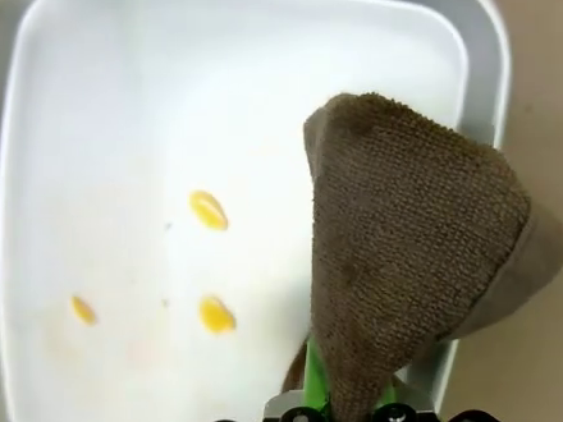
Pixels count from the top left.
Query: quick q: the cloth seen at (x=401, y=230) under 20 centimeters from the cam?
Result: Yes.
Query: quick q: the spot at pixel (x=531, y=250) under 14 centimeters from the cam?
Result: Yes.
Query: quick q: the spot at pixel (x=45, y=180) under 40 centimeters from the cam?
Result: Yes.
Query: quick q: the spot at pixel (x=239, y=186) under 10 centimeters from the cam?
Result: No.
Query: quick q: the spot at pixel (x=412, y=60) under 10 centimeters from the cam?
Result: No.
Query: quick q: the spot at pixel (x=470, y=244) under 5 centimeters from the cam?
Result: No.
